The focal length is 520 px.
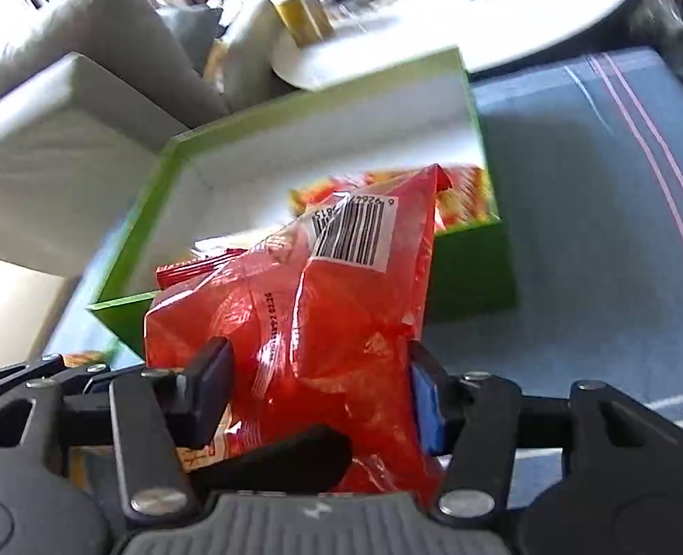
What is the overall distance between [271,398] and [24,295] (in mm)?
1446

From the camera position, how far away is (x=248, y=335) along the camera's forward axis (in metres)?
0.14

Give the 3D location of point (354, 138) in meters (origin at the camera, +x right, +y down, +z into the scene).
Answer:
(0.012, -0.122, 0.447)

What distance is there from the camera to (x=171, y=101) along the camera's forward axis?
0.70 metres

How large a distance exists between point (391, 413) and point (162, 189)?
37.6 cm

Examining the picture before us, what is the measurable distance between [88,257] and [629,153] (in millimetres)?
923

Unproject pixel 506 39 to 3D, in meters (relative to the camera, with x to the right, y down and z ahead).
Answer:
(0.246, -0.341, 0.679)

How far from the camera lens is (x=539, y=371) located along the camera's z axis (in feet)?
0.83

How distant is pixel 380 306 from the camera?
129 mm

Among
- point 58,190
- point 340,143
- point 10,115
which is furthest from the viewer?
point 58,190

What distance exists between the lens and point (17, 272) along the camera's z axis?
1274 mm

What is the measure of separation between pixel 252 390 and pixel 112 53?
0.62 meters

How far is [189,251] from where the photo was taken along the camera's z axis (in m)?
0.45

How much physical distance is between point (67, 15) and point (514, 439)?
70.1cm

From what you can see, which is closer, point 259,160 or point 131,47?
point 259,160

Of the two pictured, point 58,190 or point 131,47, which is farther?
point 58,190

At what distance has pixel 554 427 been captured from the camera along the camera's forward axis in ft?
0.28

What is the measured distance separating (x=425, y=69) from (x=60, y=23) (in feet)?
1.59

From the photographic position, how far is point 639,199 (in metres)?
0.29

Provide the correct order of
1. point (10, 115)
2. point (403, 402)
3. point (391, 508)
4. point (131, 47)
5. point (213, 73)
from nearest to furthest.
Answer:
point (391, 508) < point (403, 402) < point (10, 115) < point (131, 47) < point (213, 73)

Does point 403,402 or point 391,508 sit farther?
point 403,402

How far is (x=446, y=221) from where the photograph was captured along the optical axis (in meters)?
0.30

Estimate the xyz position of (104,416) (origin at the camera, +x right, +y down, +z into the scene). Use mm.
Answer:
(-42, 26, 84)
